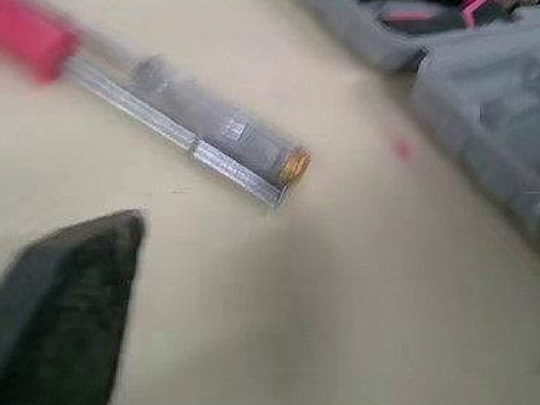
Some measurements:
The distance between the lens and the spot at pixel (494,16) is 0.280 m.
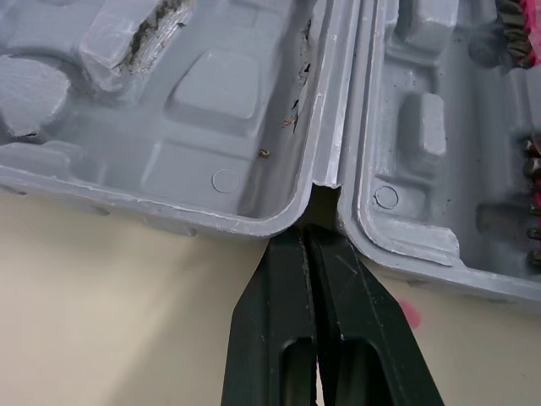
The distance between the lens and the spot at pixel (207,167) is 0.103 m.
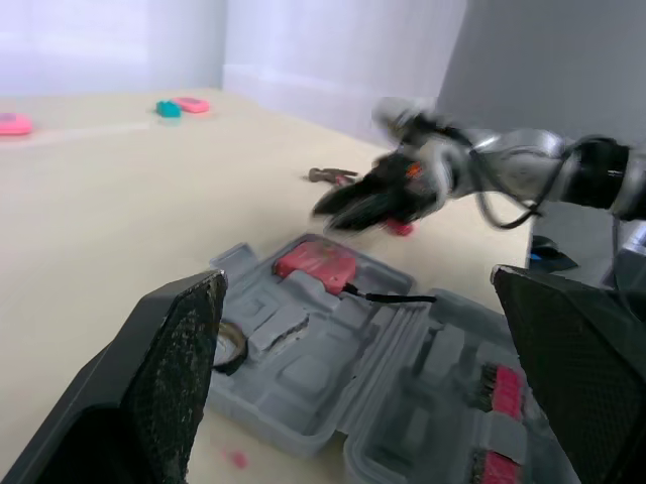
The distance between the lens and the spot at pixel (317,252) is 0.350 m.
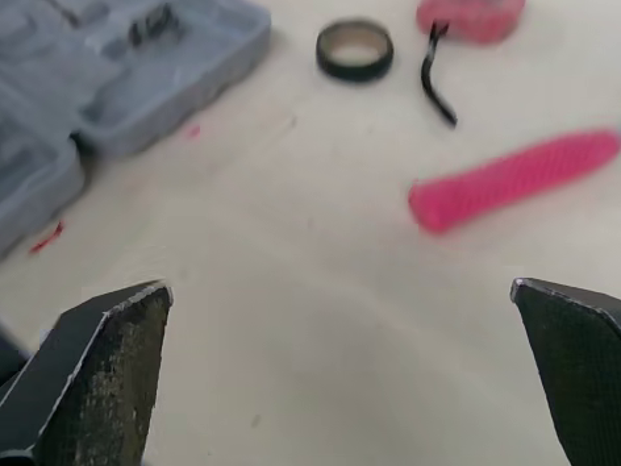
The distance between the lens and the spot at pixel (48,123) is 0.248 m.
